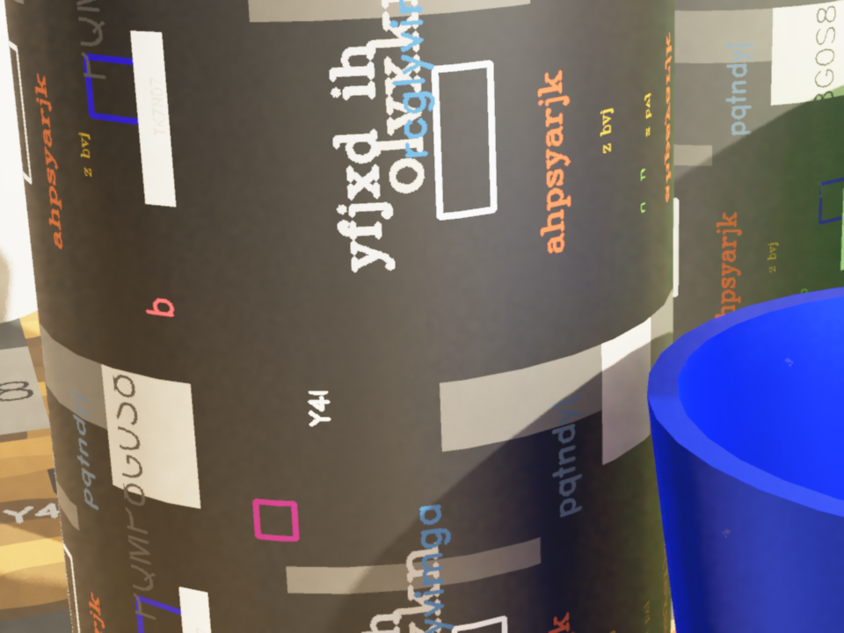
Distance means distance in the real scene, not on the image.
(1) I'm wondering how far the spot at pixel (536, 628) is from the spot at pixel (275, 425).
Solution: About 3.8 cm
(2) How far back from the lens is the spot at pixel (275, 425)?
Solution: About 18.8 cm
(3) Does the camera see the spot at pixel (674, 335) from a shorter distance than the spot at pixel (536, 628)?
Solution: No
